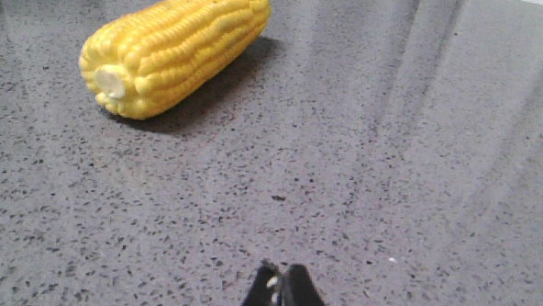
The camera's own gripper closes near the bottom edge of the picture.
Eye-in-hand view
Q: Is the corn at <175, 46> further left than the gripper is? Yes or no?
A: yes
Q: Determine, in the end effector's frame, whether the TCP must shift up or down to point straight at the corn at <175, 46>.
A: up
